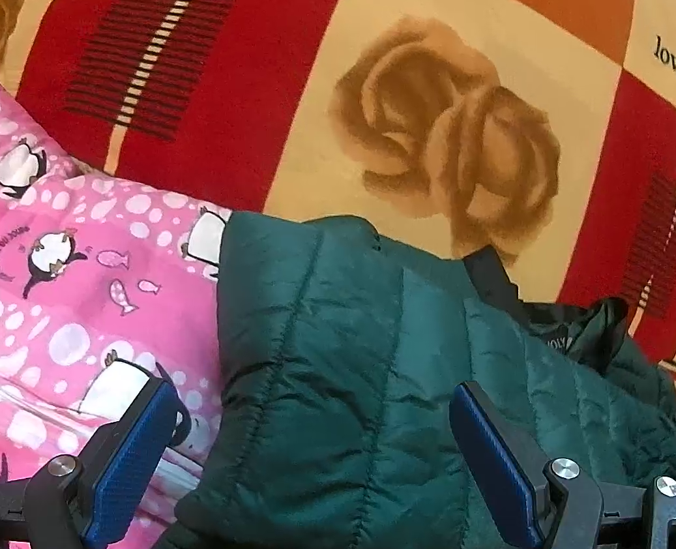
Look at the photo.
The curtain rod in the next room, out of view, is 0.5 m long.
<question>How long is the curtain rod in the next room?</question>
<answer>0.5 m</answer>
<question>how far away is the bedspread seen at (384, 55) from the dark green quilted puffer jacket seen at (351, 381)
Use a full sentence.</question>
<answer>The distance from the dark green quilted puffer jacket seen at (351, 381) to the bedspread seen at (384, 55) is 24.4 centimeters.</answer>
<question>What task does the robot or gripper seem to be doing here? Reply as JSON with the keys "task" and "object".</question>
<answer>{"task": "folding or picking up clothing", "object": "green quilted jacket"}</answer>
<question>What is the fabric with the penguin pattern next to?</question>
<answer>A green quilted jacket</answer>
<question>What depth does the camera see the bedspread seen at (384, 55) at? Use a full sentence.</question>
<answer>The z-distance from the camera to the bedspread seen at (384, 55) is 27.6 centimeters.</answer>
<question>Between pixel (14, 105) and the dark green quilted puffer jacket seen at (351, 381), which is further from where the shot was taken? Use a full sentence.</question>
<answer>Measured from the camera, the farther of the dark green quilted puffer jacket seen at (351, 381) and pixel (14, 105) is pixel (14, 105).</answer>
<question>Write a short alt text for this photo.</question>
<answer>A gripper reaches toward a green quilted jacket lying on colorful patterned bedding.</answer>
